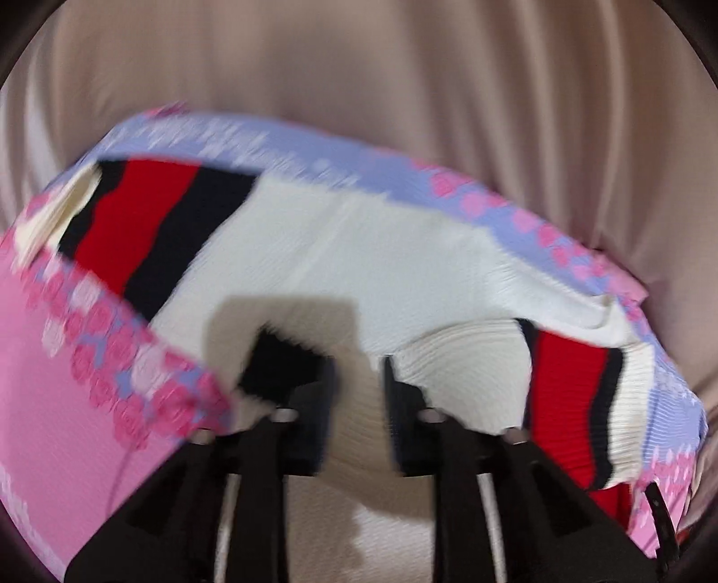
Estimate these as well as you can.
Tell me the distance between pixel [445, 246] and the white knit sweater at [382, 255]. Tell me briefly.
Best guess: 5.8 cm.
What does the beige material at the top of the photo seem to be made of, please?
Fabric
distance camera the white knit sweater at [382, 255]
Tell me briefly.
20.1 cm, roughly.
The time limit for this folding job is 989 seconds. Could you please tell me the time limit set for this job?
989 seconds
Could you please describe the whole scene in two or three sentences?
A white knitted garment with red and black bands on its sleeves lies spread over a pink and blue cloth with a floral pattern. Behind it is a draped, plain beige fabric. Two dark gripper jaws reach in from the bottom of the view, above the garment.
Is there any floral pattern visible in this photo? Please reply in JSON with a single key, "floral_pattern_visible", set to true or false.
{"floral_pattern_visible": true}
